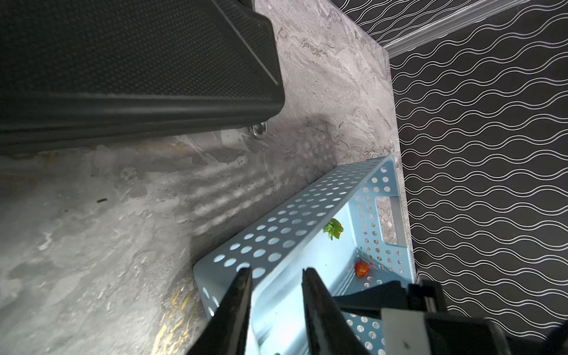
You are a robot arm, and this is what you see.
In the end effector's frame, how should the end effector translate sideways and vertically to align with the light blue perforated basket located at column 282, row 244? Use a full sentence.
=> The gripper should go 0.001 m to the right and 0.024 m down.
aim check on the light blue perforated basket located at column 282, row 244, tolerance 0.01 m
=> no
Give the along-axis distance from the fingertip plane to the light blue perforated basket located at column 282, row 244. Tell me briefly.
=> Something like 0.046 m.
